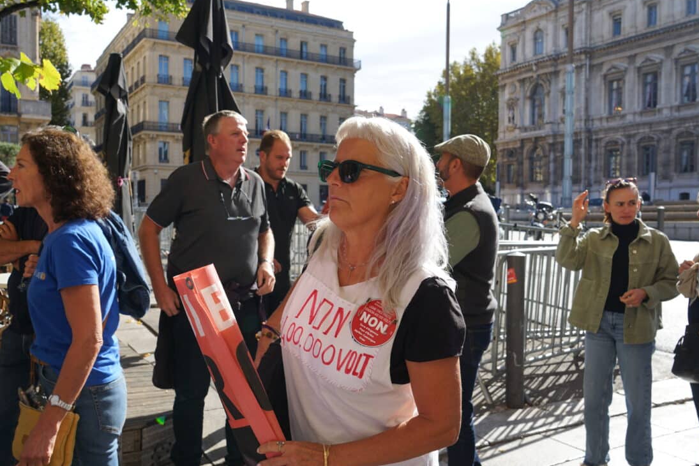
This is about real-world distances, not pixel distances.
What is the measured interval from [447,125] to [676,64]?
31.2 metres

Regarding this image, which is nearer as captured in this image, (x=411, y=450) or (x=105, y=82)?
(x=411, y=450)

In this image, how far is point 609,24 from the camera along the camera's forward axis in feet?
176

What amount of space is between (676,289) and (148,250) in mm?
3207

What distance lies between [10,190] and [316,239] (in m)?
2.44

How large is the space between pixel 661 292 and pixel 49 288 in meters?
3.46

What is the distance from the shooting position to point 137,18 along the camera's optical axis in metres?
13.1

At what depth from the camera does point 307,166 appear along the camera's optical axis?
60.9 m

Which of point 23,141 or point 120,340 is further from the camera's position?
point 120,340

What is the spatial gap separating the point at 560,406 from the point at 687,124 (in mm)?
48361

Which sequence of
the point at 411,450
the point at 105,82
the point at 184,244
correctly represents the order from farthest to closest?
1. the point at 105,82
2. the point at 184,244
3. the point at 411,450

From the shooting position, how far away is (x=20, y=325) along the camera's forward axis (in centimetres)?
275

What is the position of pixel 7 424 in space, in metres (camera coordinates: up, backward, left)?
(-0.89, -2.79, 1.58)

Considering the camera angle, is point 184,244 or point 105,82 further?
point 105,82

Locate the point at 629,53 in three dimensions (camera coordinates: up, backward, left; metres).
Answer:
(14.58, -51.46, -22.72)

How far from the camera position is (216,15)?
5262 mm

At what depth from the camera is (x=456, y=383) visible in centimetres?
161

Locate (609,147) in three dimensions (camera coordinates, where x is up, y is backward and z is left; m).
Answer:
(7.09, -52.23, -21.51)

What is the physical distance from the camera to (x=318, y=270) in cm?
189

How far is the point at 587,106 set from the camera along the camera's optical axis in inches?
2125

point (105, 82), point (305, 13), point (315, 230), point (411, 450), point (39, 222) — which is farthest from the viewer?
point (305, 13)

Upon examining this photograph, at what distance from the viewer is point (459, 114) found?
59.6 metres

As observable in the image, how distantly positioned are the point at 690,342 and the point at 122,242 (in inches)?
119
